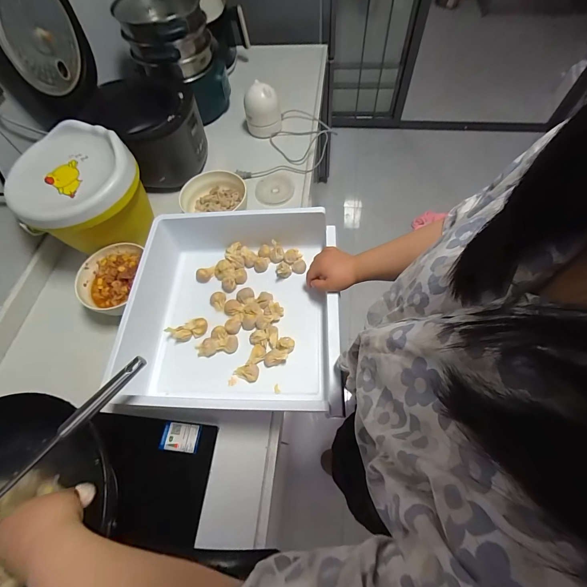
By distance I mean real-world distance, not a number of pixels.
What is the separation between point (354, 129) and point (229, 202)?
65.27 inches

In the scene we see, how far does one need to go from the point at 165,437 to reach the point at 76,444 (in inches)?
4.99

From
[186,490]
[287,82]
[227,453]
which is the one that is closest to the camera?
[186,490]

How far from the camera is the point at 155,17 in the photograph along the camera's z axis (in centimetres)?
72.7

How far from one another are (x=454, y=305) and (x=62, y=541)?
15.91 inches

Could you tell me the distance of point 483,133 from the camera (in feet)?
6.49

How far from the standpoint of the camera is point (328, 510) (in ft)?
3.37

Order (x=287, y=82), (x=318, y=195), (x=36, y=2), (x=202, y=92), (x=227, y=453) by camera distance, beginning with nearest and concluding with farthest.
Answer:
(x=227, y=453) < (x=36, y=2) < (x=202, y=92) < (x=287, y=82) < (x=318, y=195)

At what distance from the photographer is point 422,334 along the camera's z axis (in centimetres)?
23.5

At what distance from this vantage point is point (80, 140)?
61.5 centimetres

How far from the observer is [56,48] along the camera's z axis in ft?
2.12

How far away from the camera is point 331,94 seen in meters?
1.90

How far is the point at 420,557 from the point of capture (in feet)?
0.51

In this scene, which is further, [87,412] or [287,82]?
[287,82]

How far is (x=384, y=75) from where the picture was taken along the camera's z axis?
1.97m

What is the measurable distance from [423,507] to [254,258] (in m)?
0.56

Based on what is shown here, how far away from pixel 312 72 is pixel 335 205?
2.673ft

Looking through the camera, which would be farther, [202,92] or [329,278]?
[202,92]

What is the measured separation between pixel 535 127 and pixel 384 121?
941 mm

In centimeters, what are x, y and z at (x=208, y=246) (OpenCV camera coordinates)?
(-19.7, -11.0, 69.9)

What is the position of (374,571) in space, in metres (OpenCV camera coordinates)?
(0.043, 0.149, 0.161)

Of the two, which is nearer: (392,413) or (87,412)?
(392,413)

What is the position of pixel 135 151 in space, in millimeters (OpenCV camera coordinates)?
(-359, -323, 688)
